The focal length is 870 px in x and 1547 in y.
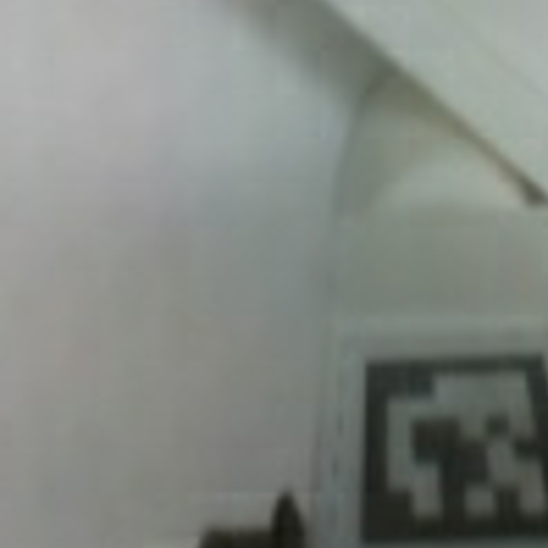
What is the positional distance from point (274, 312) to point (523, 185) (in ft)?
0.169

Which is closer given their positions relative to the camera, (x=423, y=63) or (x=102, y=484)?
(x=423, y=63)

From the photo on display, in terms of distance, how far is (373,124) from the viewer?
0.462ft

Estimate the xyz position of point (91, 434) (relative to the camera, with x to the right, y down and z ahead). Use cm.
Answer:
(-3.2, 1.6, 16.9)

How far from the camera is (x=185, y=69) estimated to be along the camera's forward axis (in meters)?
0.150

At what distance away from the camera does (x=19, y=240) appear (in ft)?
0.527

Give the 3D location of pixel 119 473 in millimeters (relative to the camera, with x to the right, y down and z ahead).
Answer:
(-28, 20, 170)

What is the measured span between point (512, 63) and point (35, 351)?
9.1cm

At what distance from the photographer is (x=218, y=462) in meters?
0.168

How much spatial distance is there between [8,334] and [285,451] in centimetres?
5.0

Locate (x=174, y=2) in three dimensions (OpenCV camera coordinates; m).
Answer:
(-0.016, -0.025, 0.147)

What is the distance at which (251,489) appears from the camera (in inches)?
6.64

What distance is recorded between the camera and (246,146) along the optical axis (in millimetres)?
152

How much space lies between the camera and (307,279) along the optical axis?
0.157 m

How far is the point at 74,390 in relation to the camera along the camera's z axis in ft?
0.547

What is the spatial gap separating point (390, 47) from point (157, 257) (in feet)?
0.183

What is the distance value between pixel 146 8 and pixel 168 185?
0.059 feet

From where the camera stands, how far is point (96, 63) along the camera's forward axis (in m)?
0.151

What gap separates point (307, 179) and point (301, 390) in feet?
0.076
